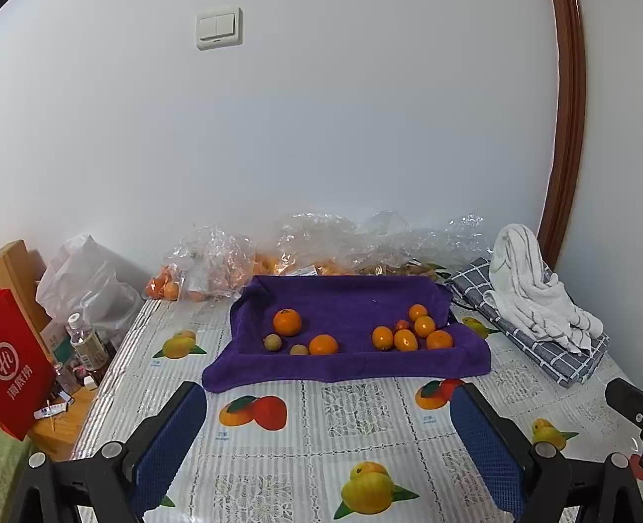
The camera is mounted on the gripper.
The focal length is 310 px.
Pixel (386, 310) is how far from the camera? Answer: 51.2cm, roughly.
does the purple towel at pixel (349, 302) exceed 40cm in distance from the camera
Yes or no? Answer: yes
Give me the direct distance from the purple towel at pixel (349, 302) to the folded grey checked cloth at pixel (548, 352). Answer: Roughly 35.6cm.
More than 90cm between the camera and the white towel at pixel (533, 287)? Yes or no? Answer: no
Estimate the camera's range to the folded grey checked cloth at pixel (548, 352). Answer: That's 36.8cm.
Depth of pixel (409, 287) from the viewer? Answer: Roughly 55.3cm.
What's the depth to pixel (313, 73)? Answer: Its depth is about 50.9cm.
